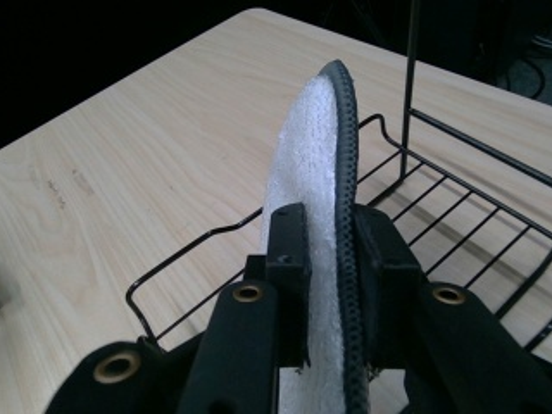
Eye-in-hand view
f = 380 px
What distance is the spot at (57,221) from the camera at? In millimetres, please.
329 millimetres
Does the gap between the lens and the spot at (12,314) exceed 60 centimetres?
no
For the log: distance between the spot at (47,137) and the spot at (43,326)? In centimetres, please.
24.2 centimetres
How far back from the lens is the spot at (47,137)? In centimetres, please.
42.0 centimetres
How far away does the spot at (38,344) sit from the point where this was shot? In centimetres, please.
25.6 centimetres
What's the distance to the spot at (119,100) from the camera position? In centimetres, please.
43.4 centimetres
